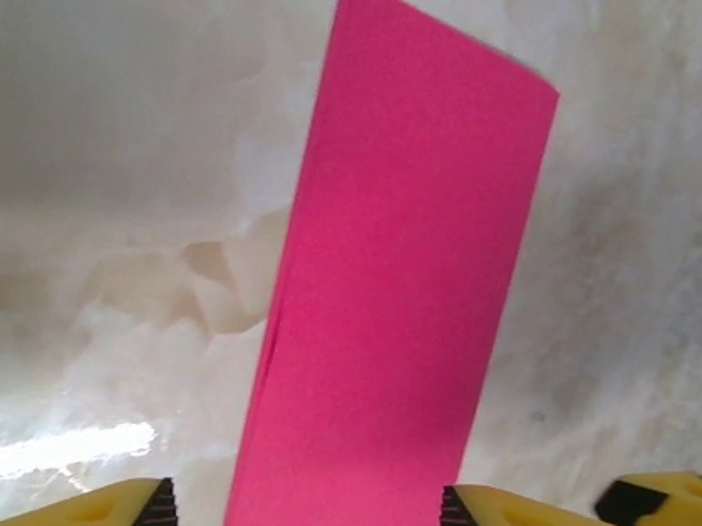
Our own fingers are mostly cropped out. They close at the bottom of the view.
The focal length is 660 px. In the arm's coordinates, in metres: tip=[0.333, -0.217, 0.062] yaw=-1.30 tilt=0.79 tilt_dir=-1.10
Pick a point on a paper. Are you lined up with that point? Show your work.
Paper: at (391, 337)
Where the gripper would land if lowered straight down: (133, 396)
Error right in the picture ≈ 0.076 m
Error up in the picture ≈ -0.010 m (measured in the arm's xy plane; from this camera angle, the point appears above the landing spot)
Picture right, in the arm's axes = (cos(yaw), sin(yaw)) = (cos(-1.30), sin(-1.30)) = (0.267, -0.964)
Picture up, in the arm's axes = (-sin(yaw), cos(yaw)) = (0.964, 0.267)
Move = error right × picture right + error up × picture up = 0.076 × (0.267, -0.964) + (-0.010) × (0.964, 0.267) = (0.011, -0.076) m
New position = tip + move = (0.333, -0.217) + (0.011, -0.076) = (0.344, -0.293) m
Distance to move = √(0.011² + (-0.076)²) = 0.077 m
Lined up (within 0.02 m)? 0.077 ≥ 0.02, so no
